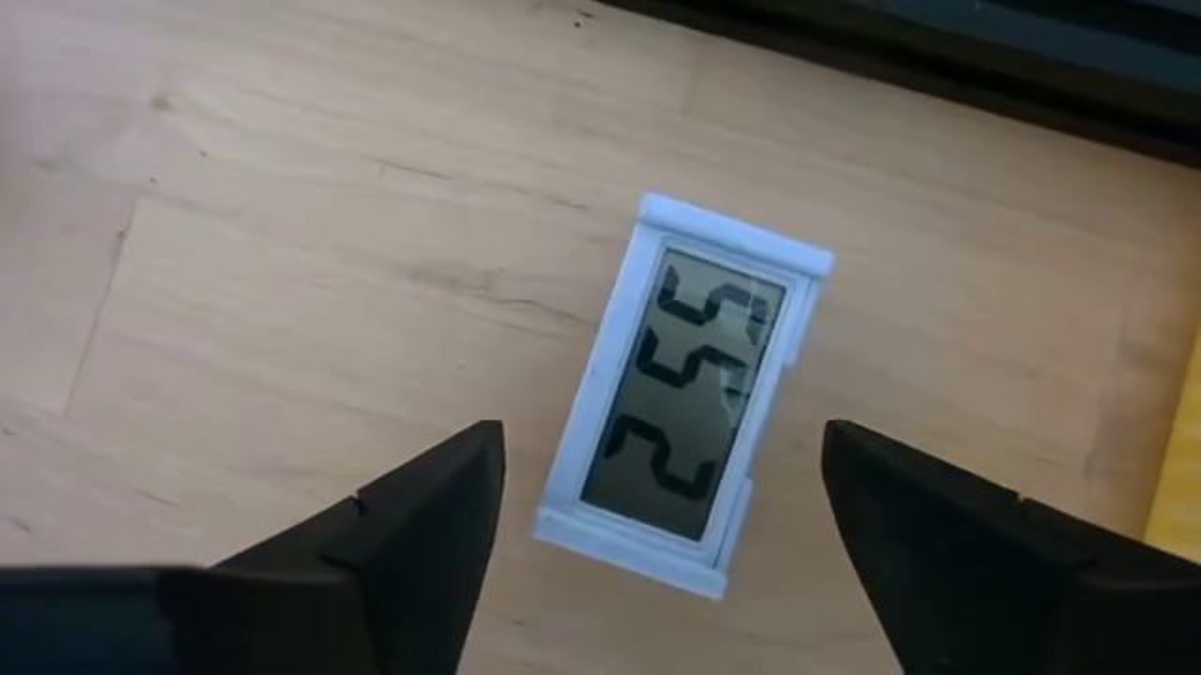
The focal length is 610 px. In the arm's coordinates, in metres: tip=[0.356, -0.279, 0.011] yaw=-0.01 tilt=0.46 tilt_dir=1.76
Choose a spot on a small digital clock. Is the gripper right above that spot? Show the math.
Small digital clock: at (689, 390)
Spot straight below the gripper: (661, 441)
Error right in the image ≈ 0.005 m
Error up in the image ≈ 0.009 m
Image right, in the arm's axes = (cos(yaw), sin(yaw)) = (cos(-0.01), sin(-0.01)) = (1.000, -0.010)
Image up, in the arm's axes = (-sin(yaw), cos(yaw)) = (0.010, 1.000)
Move = error right * image right + error up * image up = 0.005 * (1.000, -0.010) + 0.009 * (0.010, 1.000) = (0.005, 0.009) m
Target = tip + move = (0.356, -0.279) + (0.005, 0.009) = (0.361, -0.270) m
Length of the move = sqrt(0.005^2 + 0.009^2) = 0.010 m
Lined up (within 0.02 m)? 0.010 < 0.02, so yes
